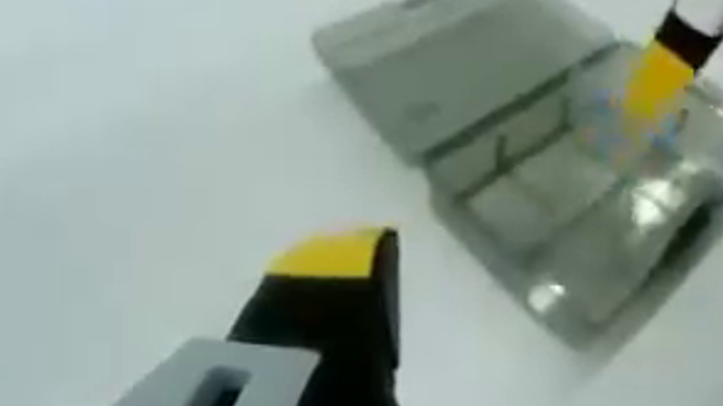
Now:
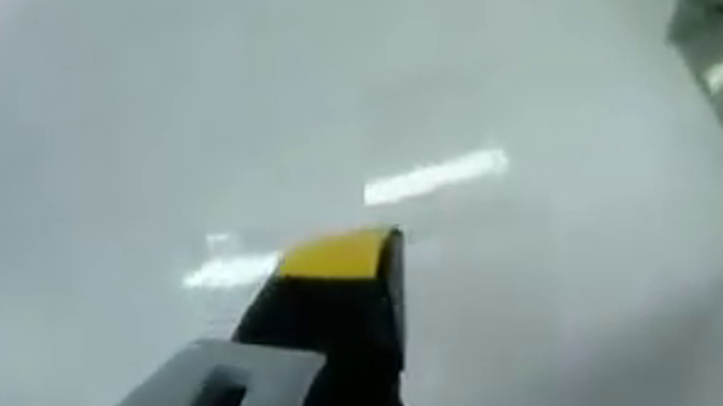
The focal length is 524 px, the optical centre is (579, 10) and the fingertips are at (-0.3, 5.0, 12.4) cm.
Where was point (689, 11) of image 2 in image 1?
[440, 194]
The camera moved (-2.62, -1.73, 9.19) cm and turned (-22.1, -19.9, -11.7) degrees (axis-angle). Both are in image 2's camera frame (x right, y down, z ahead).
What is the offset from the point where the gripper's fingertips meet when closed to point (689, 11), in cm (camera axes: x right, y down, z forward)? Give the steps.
Same point in image 1: (440, 194)
Lens distortion: too large to triangulate
Estimated depth: about 19.1 cm
Right of the camera = (x - centre x) * depth / focal length = (689 - 579) * 19.1 / 524 = 4.0 cm
Down from the camera = (y - centre y) * depth / focal length = (11 - 10) * 19.1 / 524 = 0.0 cm
From the fingertips = (right, down, depth) - fingertips = (4.0, 0.0, 19.1) - (-0.3, 5.0, 12.4) = (4.3, -5.0, 6.7) cm
Between the fingers? no
